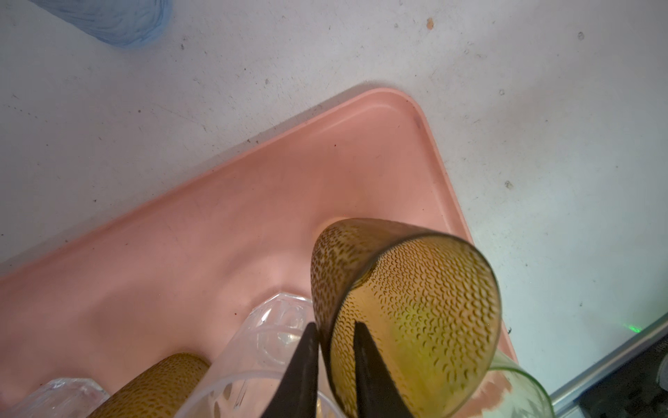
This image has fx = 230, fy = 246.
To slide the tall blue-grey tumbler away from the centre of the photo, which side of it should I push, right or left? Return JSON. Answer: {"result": "right"}
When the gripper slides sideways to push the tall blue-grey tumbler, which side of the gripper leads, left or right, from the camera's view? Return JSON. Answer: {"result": "left"}
